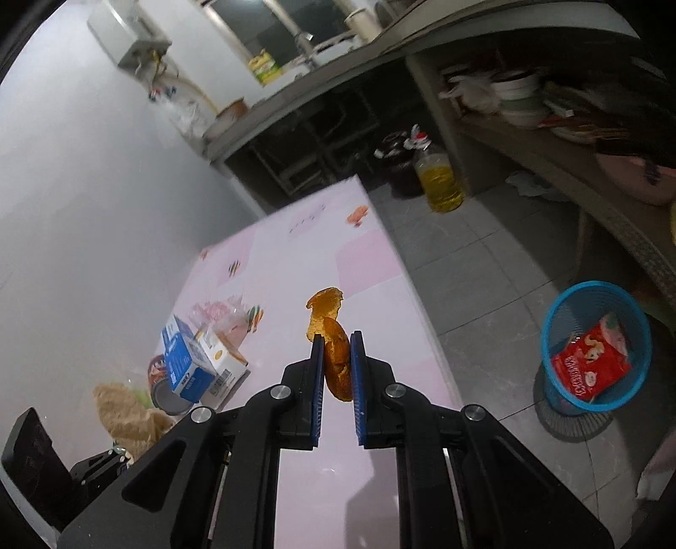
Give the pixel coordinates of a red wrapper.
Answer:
[592, 367]

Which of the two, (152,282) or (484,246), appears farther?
(484,246)

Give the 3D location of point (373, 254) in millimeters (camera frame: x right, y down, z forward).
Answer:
(46, -31, 308)

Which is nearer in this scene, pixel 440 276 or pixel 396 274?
pixel 396 274

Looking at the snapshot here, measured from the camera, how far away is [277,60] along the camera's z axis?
1.191m

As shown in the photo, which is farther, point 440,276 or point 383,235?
point 440,276

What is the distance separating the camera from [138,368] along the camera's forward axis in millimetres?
462

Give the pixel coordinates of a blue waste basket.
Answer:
(596, 346)

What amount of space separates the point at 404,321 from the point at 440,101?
0.910m

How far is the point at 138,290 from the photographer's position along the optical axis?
552 millimetres

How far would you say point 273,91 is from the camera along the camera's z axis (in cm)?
130.2

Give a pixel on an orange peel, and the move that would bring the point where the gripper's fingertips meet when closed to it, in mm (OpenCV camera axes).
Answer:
[330,338], offset (-3, -10, -14)

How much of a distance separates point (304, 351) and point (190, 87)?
1691 mm

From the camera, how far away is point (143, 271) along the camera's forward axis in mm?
589

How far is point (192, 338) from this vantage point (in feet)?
1.098

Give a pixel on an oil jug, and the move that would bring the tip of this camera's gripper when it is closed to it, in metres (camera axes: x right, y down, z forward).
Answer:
(439, 178), offset (0.424, -0.452, 0.816)

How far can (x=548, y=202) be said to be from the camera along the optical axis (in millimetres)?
722

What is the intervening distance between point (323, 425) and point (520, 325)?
2.079 ft

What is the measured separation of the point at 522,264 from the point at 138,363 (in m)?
1.109

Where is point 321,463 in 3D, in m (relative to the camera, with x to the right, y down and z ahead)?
(-0.011, 0.142, 0.165)

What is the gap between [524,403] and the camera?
0.439m
